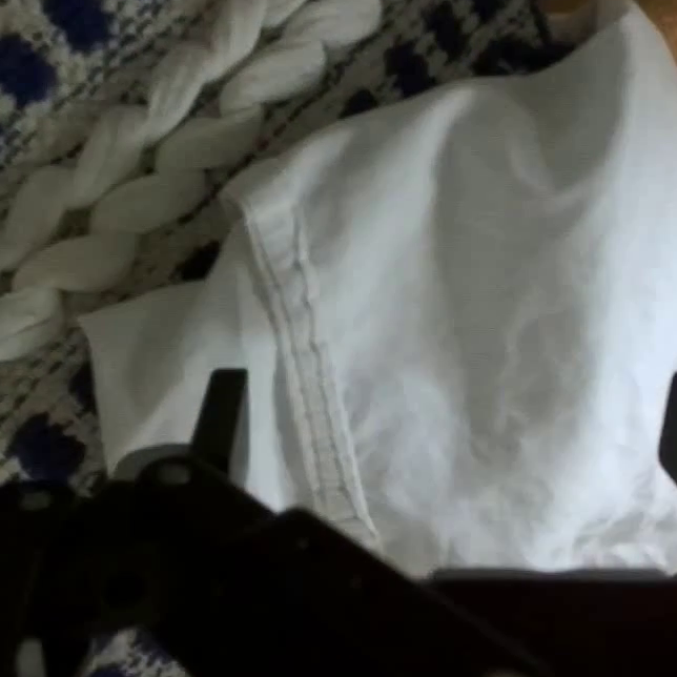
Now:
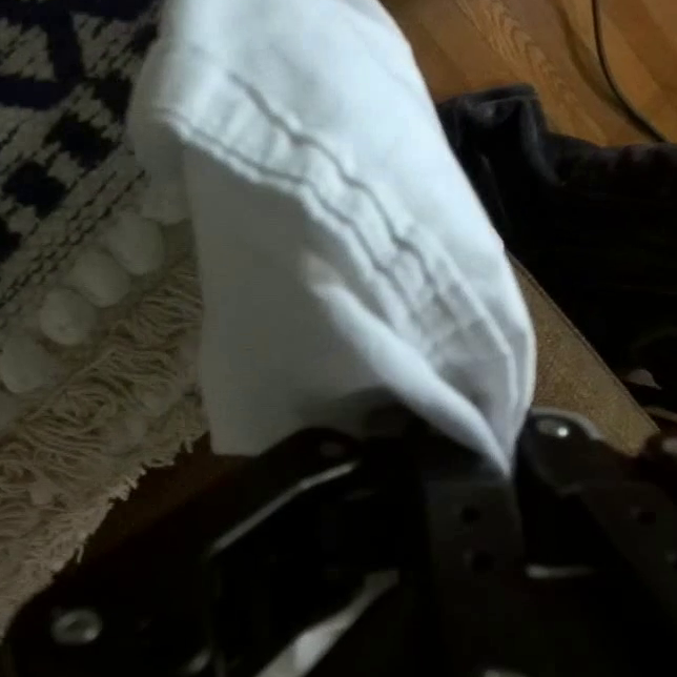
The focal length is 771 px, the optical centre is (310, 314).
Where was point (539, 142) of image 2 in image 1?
out of view
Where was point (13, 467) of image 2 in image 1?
hidden
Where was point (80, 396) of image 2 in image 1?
hidden
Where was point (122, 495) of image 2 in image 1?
hidden
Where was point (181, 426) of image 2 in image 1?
hidden
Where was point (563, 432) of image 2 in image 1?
on the gripper
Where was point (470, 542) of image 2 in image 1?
on the gripper
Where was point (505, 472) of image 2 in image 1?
on the gripper
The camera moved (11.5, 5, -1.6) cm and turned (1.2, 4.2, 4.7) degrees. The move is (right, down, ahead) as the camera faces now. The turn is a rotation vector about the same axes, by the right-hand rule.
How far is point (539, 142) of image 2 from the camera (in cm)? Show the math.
Match in image 1: out of view, so can't triangulate
Depth ≈ 89.9 cm
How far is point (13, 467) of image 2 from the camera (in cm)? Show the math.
Match in image 1: hidden, so can't triangulate
Depth ≈ 27.7 cm
